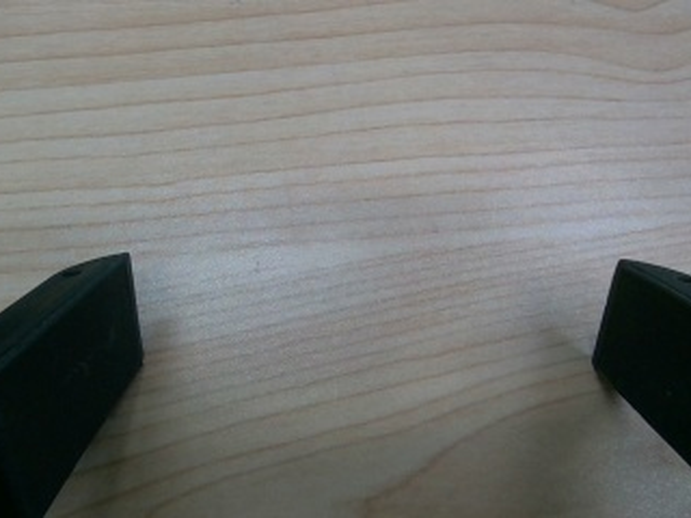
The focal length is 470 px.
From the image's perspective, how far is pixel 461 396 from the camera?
99mm

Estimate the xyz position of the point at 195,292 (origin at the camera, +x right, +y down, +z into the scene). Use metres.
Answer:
(-0.034, 0.008, 0.106)

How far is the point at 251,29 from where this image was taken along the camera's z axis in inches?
5.43

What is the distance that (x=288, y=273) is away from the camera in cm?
10.8

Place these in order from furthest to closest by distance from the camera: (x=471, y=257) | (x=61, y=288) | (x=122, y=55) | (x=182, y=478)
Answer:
(x=122, y=55) → (x=471, y=257) → (x=182, y=478) → (x=61, y=288)

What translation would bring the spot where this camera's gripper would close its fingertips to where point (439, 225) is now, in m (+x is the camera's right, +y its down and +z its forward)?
(0.018, -0.016, 0.001)

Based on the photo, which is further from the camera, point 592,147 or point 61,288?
point 592,147

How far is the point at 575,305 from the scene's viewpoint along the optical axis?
10.7 centimetres

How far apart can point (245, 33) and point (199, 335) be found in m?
0.091

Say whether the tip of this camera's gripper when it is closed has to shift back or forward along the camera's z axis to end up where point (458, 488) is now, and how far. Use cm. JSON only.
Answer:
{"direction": "back", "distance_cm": 2.2}

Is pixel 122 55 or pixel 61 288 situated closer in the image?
pixel 61 288

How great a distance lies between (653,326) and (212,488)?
0.084 meters

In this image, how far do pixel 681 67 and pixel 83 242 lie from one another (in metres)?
0.167

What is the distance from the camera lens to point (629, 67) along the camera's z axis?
13.5 cm

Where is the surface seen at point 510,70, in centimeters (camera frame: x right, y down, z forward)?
(4.6, -5.3, 13.4)

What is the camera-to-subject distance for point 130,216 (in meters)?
0.112

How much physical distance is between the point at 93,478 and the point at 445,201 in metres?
0.098

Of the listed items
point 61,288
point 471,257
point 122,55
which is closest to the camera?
point 61,288

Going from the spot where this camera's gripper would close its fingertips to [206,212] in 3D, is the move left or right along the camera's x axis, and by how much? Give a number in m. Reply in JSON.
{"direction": "left", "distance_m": 0.039}

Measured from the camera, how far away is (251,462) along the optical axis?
0.092 m

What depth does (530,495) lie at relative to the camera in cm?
9.2

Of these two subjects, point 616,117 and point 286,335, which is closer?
point 286,335

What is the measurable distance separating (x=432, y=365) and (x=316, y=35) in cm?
10.0

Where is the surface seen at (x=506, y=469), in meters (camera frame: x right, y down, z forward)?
(0.032, 0.042, 0.093)

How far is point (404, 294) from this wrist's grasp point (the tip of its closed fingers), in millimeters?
11

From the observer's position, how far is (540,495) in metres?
0.092
